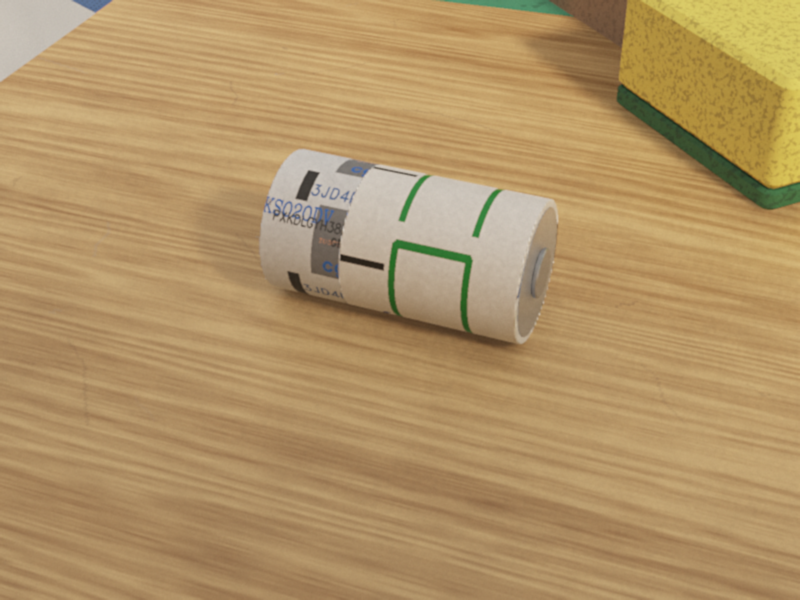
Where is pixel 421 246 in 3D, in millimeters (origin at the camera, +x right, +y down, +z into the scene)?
(5, -12, 286)

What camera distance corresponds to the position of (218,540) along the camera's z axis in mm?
250

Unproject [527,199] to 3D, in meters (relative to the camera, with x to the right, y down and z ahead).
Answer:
(0.028, -0.022, 0.290)

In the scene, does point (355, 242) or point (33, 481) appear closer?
point (33, 481)

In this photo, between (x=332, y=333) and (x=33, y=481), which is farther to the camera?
(x=332, y=333)

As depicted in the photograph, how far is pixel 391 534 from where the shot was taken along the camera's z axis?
0.826ft

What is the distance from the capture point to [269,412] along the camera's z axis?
0.921 ft

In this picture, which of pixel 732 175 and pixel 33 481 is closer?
pixel 33 481

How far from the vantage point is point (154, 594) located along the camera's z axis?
9.41 inches

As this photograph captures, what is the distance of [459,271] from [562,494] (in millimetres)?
54

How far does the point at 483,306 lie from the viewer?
285 millimetres

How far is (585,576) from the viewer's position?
24.4cm

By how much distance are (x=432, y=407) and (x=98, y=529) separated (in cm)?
7.4

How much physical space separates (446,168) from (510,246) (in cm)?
9.0

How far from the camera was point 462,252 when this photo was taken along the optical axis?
0.930 feet

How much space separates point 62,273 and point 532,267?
11.6cm

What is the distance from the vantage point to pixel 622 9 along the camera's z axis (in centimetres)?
42.6

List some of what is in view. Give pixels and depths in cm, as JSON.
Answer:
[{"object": "battery", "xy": [409, 244], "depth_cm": 28.7}]
